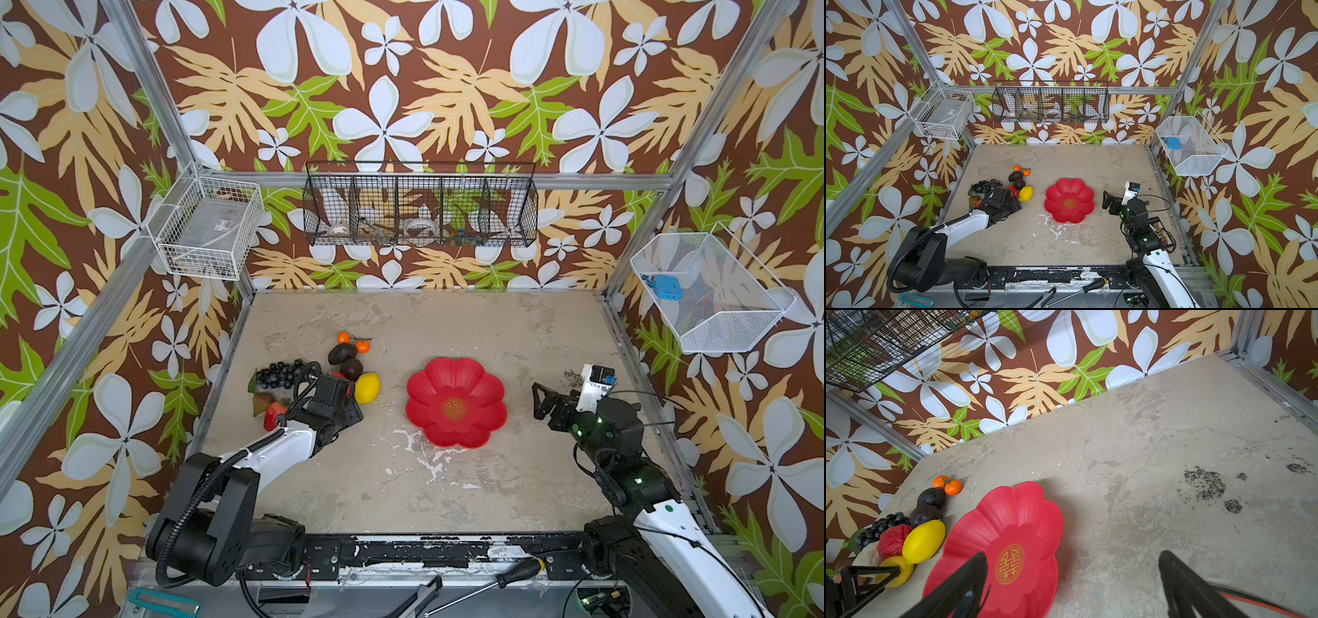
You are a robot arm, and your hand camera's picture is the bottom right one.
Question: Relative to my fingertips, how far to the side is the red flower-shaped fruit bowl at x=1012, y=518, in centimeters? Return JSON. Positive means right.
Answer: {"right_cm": -11.8}

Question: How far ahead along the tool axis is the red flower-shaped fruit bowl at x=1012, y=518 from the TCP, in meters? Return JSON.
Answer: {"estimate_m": 0.209}

